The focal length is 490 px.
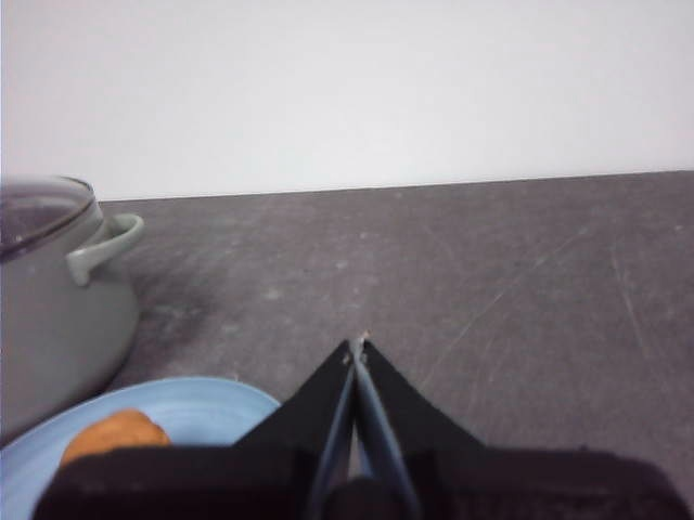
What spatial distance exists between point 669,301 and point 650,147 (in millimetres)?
372

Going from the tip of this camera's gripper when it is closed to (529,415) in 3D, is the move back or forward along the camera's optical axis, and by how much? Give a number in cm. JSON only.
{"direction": "forward", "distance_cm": 18.3}

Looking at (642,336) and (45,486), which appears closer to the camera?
(45,486)

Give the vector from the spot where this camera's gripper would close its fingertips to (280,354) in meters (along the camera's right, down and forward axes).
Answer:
(-0.062, 0.053, 0.267)

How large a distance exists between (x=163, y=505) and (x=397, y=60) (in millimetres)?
704

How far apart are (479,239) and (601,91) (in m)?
0.30

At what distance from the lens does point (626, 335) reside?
14.90 inches

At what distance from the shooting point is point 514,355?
37.1 cm

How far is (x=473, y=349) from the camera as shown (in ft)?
1.25

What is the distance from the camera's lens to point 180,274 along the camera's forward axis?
1.814 feet

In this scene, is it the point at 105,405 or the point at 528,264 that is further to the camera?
the point at 528,264

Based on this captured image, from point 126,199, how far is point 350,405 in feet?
2.69

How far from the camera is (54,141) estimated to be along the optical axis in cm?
79.3

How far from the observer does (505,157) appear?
72.4 centimetres

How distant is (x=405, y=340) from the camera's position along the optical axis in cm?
40.1

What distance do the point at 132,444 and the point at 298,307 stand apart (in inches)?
9.06

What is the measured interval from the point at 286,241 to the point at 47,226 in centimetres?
31.4

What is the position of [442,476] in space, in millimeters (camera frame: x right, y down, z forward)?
(10, 25, 55)

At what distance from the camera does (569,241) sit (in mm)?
532

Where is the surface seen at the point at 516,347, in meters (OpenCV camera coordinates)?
(0.124, 0.069, 0.379)

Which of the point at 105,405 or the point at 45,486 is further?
the point at 105,405

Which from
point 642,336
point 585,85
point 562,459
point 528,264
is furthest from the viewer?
point 585,85

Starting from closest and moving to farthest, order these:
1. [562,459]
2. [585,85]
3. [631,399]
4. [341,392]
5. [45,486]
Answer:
[562,459] < [341,392] < [45,486] < [631,399] < [585,85]

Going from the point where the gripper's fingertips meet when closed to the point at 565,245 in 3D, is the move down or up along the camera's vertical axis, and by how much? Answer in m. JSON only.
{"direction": "up", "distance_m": 0.040}

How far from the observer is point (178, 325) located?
0.46 meters

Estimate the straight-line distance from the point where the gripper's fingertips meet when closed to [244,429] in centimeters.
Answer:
21.9

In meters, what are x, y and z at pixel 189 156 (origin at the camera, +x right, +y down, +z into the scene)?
(-0.266, -0.163, 0.782)
